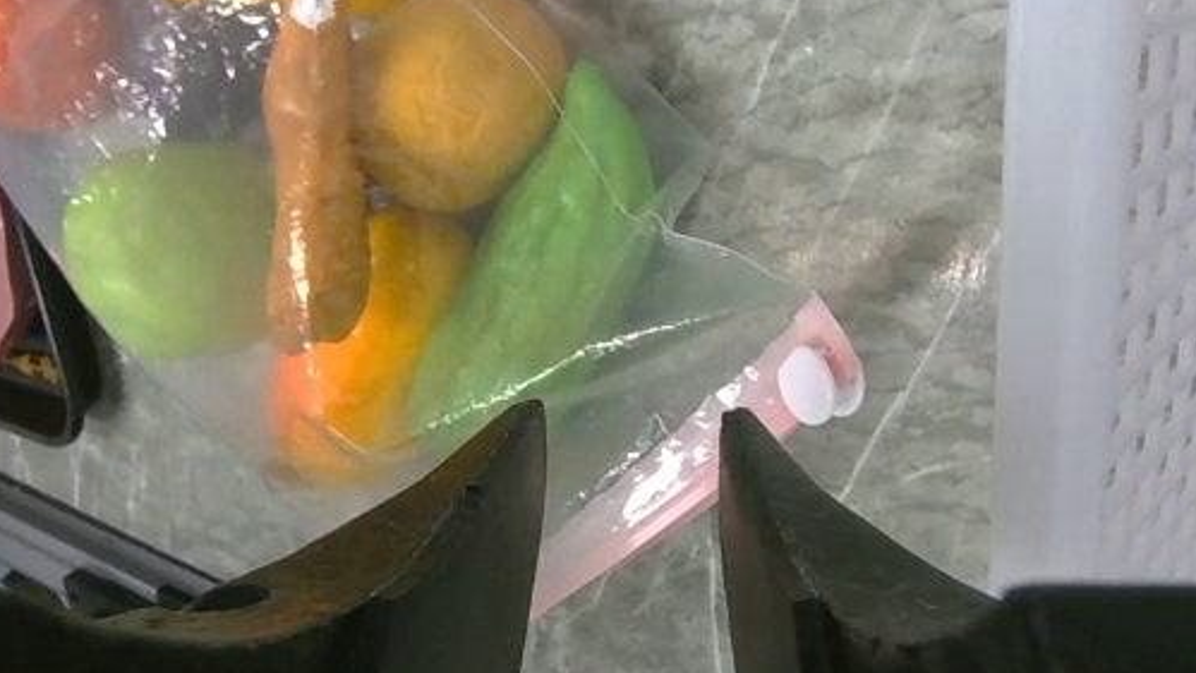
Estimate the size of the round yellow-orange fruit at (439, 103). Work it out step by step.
Actual span ≈ 6.5 cm
Edge pixels: (376, 178), (528, 2)
Span in pixels = sqrt((528 - 376)^2 + (178 - 2)^2) = 233 px
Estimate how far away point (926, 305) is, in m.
0.249
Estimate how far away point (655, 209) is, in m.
0.270
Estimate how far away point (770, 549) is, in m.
0.090
